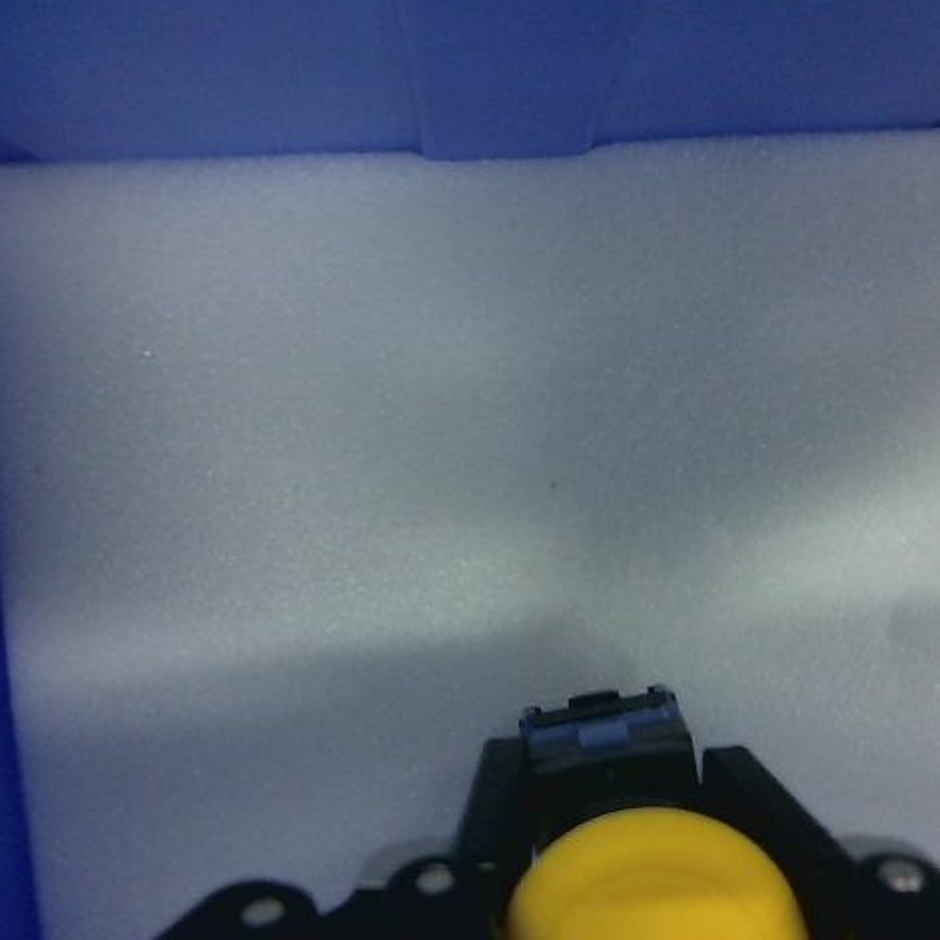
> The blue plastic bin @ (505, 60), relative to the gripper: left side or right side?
left
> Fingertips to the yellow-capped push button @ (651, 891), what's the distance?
about 5.1 cm
